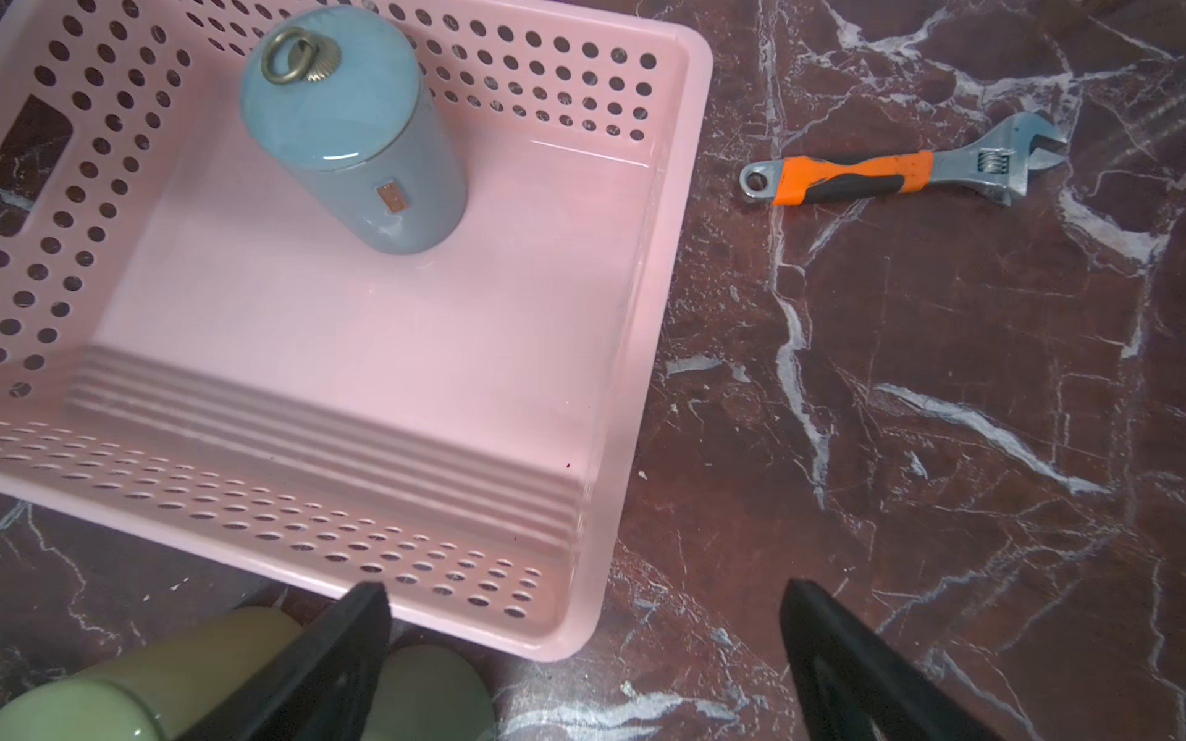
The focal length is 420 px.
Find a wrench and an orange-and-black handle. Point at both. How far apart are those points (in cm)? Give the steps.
Wrench: pixel (990, 165), depth ≈ 25.8 cm
Orange-and-black handle: pixel (792, 181), depth ≈ 25.4 cm
Offset in the image plane ≈ 12.6 cm
Depth offset = 25.8 − 25.4 = 0.4 cm
Distance = √(offset in the image plane² + depth offset²) = √(12.6² + 0.4²) = 12.6 cm
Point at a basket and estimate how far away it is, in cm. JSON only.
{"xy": [319, 410], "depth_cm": 24.5}
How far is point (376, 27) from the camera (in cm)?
18.9
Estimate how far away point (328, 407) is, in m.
0.24
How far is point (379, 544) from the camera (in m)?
0.19
